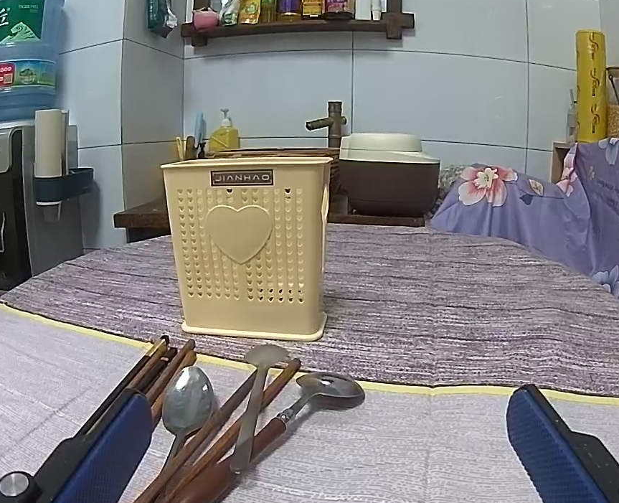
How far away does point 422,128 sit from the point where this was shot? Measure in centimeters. 136.4
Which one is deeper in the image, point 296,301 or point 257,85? point 257,85
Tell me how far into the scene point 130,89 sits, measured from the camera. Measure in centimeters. 111.1
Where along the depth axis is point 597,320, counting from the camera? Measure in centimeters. 38.7
